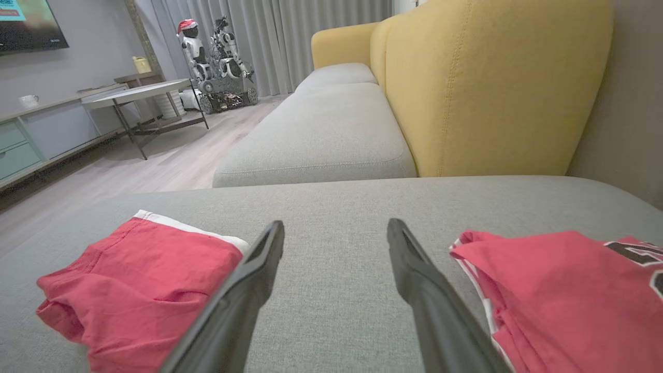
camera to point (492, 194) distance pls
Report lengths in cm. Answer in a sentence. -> From the lens, point (492, 194) is about 38.8 centimeters away.
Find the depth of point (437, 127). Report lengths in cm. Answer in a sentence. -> Point (437, 127) lies at roughly 55.1 centimeters from the camera.
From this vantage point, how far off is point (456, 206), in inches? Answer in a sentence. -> Looking through the camera, point (456, 206) is about 14.3 inches away.
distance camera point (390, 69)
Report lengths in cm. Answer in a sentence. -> The camera is separated from point (390, 69) by 119.3 centimeters.
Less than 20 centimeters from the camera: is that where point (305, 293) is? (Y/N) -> N.
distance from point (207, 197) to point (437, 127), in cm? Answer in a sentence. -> The straight-line distance between point (207, 197) and point (437, 127) is 49.9 centimeters.
